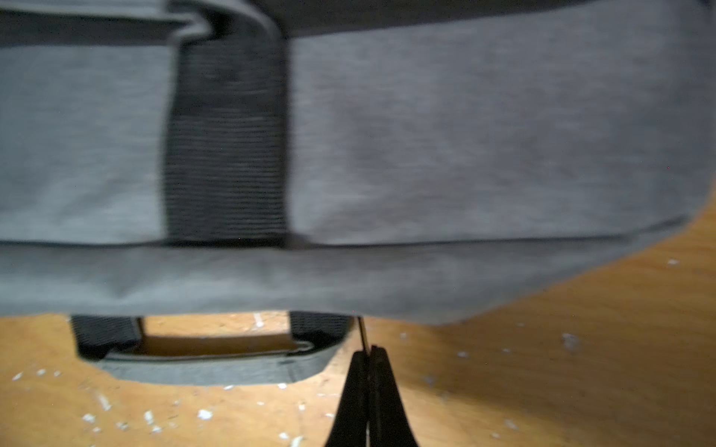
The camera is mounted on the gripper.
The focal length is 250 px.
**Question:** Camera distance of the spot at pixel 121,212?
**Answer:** About 9.0 centimetres.

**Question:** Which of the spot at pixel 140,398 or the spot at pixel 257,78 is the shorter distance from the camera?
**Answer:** The spot at pixel 257,78.

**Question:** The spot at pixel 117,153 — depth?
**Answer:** About 8.9 centimetres.

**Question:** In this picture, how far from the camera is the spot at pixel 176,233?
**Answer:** About 8.5 centimetres.

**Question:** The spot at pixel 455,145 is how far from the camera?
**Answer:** About 8.1 centimetres.

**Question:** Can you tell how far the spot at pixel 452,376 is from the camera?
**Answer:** About 12.9 centimetres.

